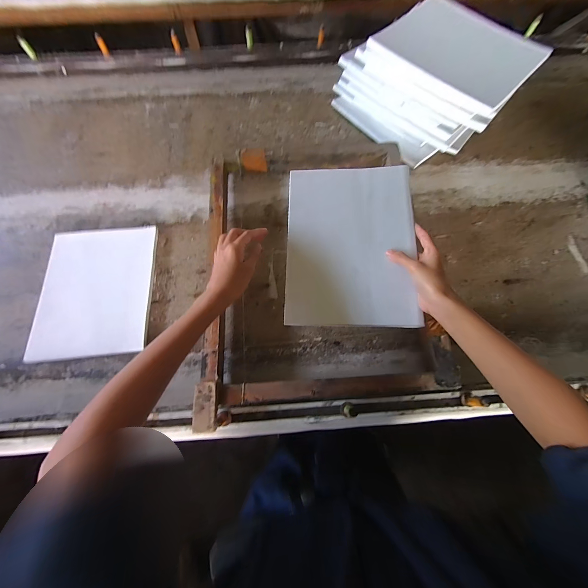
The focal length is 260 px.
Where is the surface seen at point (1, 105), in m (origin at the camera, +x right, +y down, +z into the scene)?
(-0.755, -0.487, 0.661)

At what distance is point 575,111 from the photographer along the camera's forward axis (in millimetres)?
619

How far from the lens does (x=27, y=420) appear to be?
414mm

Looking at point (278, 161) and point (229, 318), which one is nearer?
point (229, 318)

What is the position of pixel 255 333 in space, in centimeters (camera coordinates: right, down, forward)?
(-7.0, 7.2, 46.5)

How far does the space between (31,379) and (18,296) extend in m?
0.16

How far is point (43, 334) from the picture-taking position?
456 mm

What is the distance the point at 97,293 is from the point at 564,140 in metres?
1.07

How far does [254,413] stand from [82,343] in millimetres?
331

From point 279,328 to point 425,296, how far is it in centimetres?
24.8

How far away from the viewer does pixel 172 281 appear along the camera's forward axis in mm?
504

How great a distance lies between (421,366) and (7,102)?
1169mm

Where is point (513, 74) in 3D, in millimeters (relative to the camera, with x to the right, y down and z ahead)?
(437, -436, 508)

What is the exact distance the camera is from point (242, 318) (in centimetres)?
46.7

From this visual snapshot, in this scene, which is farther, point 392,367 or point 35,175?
point 35,175

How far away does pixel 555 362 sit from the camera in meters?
0.46

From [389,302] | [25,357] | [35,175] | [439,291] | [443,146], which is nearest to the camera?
[439,291]

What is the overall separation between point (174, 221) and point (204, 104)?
0.35 meters

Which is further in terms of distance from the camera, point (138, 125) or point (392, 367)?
point (138, 125)

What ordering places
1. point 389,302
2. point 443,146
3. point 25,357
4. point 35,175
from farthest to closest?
point 35,175, point 443,146, point 25,357, point 389,302

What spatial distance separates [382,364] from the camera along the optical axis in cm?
45.2

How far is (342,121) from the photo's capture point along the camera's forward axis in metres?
0.64

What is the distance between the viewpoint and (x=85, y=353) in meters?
0.45
